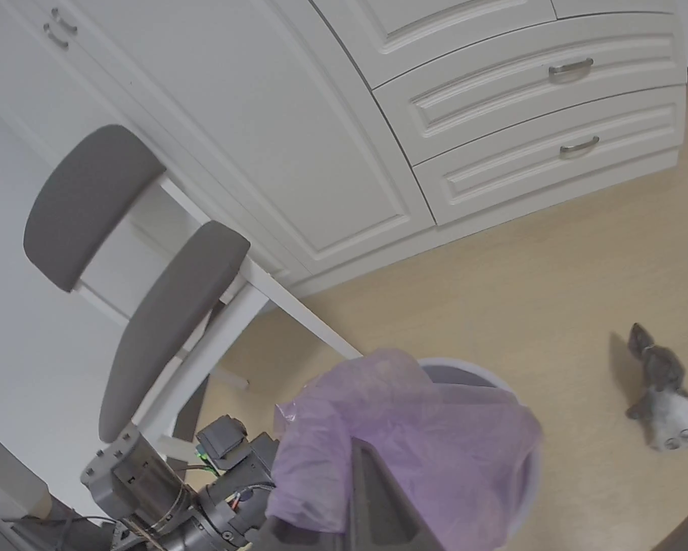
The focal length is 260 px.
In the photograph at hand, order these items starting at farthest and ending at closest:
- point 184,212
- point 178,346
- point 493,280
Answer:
point 184,212 → point 493,280 → point 178,346

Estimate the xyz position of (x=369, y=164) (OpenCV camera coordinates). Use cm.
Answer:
(5.7, -24.5, 56.2)

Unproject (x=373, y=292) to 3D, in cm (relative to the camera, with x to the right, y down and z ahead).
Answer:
(8.7, 4.8, 77.0)

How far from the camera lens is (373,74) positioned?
16.74 inches

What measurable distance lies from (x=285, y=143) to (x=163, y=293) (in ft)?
1.27

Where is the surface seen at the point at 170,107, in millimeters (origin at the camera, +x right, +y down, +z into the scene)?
(-365, -372, 452)

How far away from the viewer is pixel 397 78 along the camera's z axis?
0.43 m

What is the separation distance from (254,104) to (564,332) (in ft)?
2.46

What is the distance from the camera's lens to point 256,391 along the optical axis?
770 millimetres

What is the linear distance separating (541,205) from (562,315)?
325mm

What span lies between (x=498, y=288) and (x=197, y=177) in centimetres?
76.2

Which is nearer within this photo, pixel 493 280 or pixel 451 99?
pixel 451 99

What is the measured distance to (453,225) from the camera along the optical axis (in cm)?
67.9

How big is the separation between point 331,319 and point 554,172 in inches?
28.30

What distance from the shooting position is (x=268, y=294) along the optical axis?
0.37 metres

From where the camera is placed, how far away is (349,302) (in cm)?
79.4

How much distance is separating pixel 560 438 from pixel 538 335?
0.655ft

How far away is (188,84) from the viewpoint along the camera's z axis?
423mm

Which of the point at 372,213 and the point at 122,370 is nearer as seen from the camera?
the point at 122,370

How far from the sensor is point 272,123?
1.636ft

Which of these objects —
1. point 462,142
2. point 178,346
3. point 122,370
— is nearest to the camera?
point 178,346

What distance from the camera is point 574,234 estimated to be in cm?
51.3

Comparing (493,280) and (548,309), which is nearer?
(548,309)
